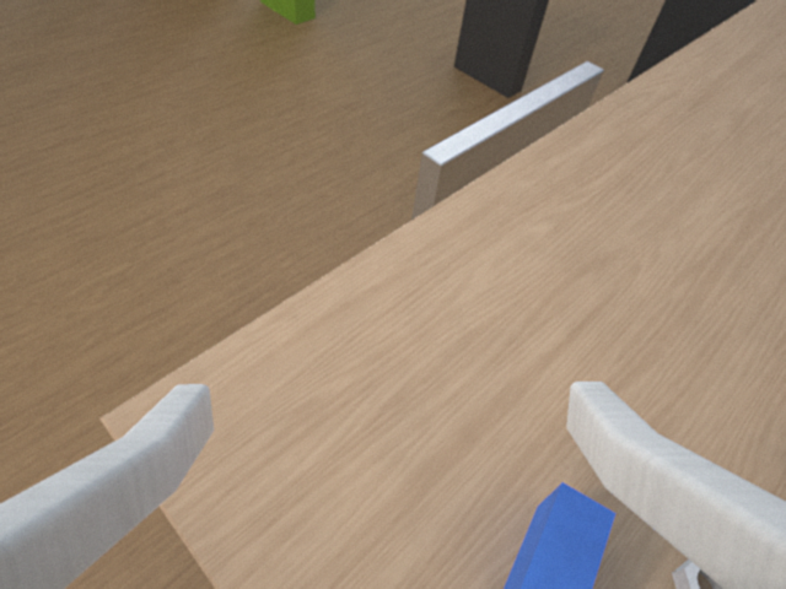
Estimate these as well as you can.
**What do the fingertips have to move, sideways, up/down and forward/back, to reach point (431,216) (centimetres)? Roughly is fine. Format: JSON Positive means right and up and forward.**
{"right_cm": 4, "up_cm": 1, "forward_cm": 31}

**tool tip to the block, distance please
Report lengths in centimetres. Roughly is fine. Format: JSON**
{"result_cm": 16}

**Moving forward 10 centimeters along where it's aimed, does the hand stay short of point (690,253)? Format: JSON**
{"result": true}

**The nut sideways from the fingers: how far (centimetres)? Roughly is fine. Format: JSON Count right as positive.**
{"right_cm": 16}

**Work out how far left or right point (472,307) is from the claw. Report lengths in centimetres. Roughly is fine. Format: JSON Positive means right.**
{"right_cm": 6}

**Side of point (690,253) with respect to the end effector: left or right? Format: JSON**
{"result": "right"}

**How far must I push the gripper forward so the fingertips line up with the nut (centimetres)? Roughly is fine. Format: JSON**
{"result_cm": 9}

